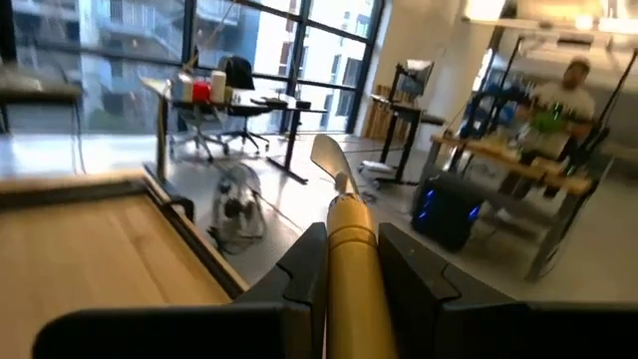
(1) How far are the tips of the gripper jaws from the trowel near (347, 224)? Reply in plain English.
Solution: 0.4 inches.
